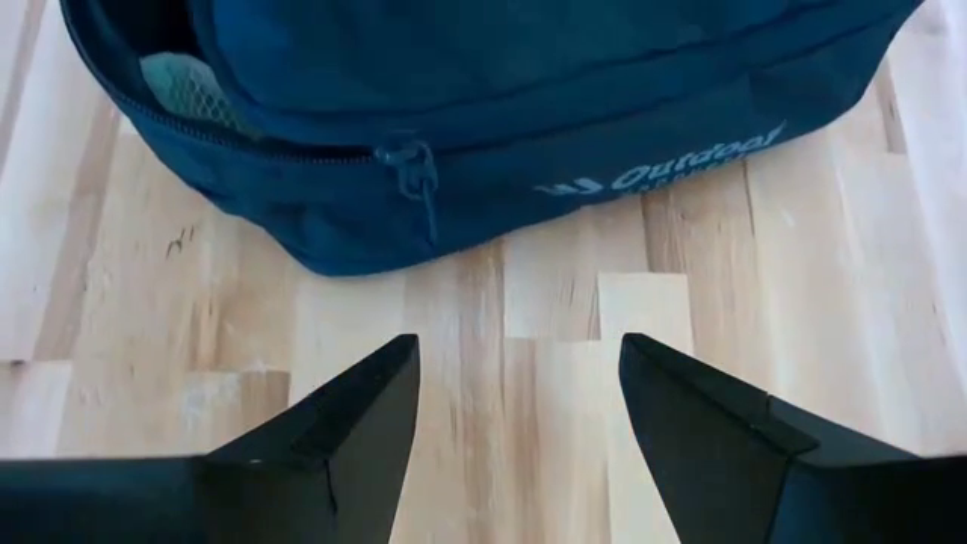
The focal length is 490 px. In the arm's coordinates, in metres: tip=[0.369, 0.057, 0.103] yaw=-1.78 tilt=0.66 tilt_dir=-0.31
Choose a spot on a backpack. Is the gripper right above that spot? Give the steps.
Backpack: at (398, 127)
Where the gripper would land: (486, 389)
Error right in the picture ≈ -0.035 m
Error up in the picture ≈ 0.067 m
Picture right, in the arm's axes = (cos(yaw), sin(yaw)) = (cos(-1.78), sin(-1.78)) = (-0.208, -0.978)
Picture up, in the arm's axes = (-sin(yaw), cos(yaw)) = (0.978, -0.208)
Move = error right × picture right + error up × picture up = -0.035 × (-0.208, -0.978) + 0.067 × (0.978, -0.208) = (0.073, 0.020) m
New position = tip + move = (0.369, 0.057) + (0.073, 0.020) = (0.442, 0.077) m
Distance to move = √(0.073² + 0.020²) = 0.076 m
Lined up (within 0.02 m)? 0.076 ≥ 0.02, so no
